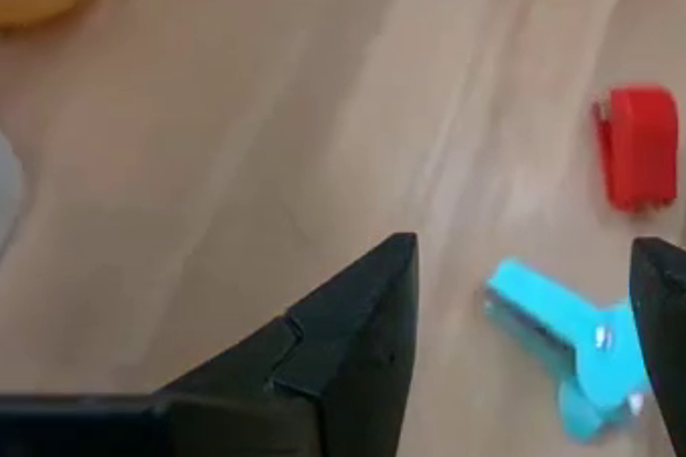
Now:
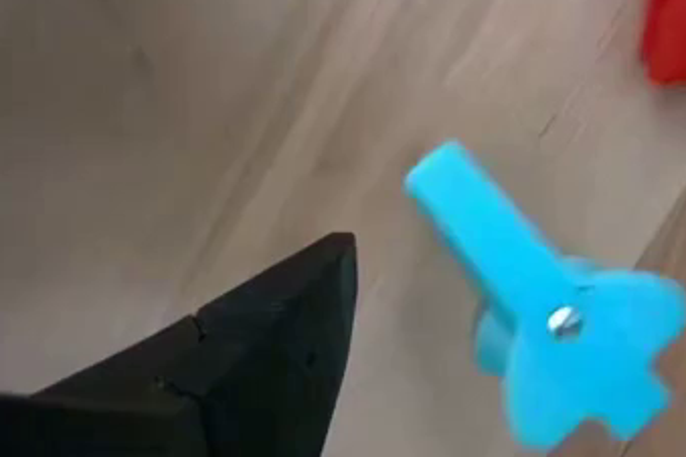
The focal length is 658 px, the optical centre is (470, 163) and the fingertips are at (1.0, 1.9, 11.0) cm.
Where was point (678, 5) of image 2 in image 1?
[619, 159]
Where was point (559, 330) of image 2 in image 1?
[603, 344]
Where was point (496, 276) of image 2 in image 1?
[555, 316]
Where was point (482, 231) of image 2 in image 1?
[540, 295]
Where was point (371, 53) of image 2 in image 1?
[449, 226]
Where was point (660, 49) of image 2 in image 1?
[618, 186]
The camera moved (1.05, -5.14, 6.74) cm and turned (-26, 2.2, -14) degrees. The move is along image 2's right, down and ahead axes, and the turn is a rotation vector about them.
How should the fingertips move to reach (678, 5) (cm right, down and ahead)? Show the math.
Same point in image 1: (619, 159)
Lens distortion: small
Corrected for the turn = (619, 159) rotated by (26, -2.2, 14) degrees = (641, -119)
Parallax in y = -119 − 5 = -124 px
Pixels from centre = -119 − 163 = -282 px
Depth = (focal length × move down − pixels from centre × move ahead) / parallax = (658 × (-5.14) − (-282) × 6.74) / (-124) = (-3382.12 − (-1900.68)) / (-124) = -1481.44 / (-124) = 11.9 cm
Right of the camera = (x − centre x) × depth / focal length = (678 − 470) × 11.9 / 658 = 3.8 cm
Down from the camera = (y − centre y) × depth / focal length = (5 − 163) × 11.9 / 658 = -2.9 cm
From the fingertips = (right, down, depth) − fingertips = (3.8, -2.9, 11.9) − (1.0, 1.9, 11.0) = (2.8, -4.8, 0.9) cm
Between the fingers? no
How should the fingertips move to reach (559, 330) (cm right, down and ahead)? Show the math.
Same point in image 1: (603, 344)
Lens distortion: small
Corrected for the turn = (603, 344) rotated by (26, -2.2, 14) degrees = (563, 65)
Parallax in y = 65 − 330 = -265 px
Pixels from centre = 65 − 163 = -98 px
Depth = (focal length × move down − pixels from centre × move ahead) / parallax = (658 × (-5.14) − (-98) × 6.74) / (-265) = (-3382.12 − (-660.52)) / (-265) = -2721.6 / (-265) = 10.3 cm
Right of the camera = (x − centre x) × depth / focal length = (559 − 470) × 10.3 / 658 = 1.4 cm
Down from the camera = (y − centre y) × depth / focal length = (330 − 163) × 10.3 / 658 = 2.6 cm
From the fingertips = (right, down, depth) − fingertips = (1.4, 2.6, 10.3) − (1.0, 1.9, 11.0) = (0.4, 0.7, -0.7) cm
Between the fingers? yes
